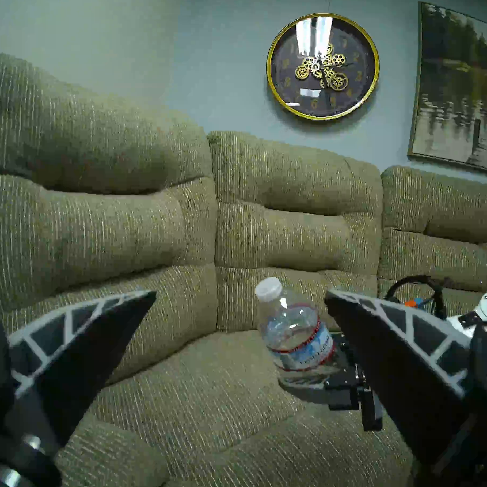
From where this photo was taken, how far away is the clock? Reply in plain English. Looking through the camera, the clock is about 1.32 metres away.
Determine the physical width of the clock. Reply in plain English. Edge to edge, the clock spans 0.60 metres.
